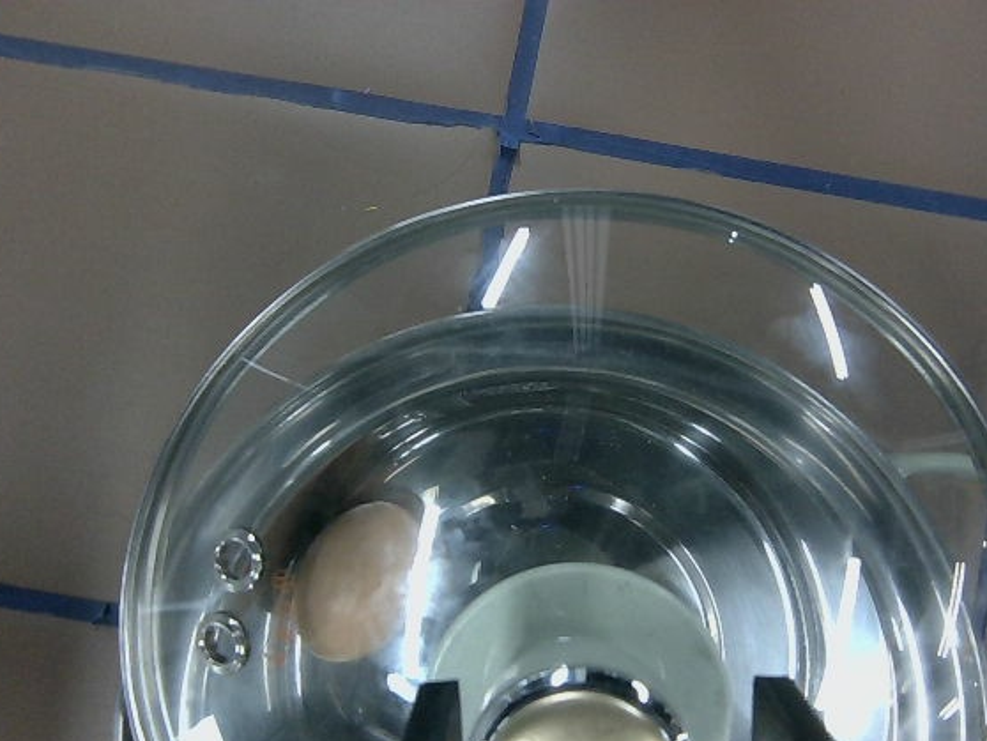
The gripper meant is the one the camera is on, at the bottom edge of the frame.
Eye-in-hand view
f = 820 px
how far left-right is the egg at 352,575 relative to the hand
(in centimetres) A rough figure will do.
left by 7 centimetres
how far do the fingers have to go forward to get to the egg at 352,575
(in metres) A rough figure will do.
0.07 metres
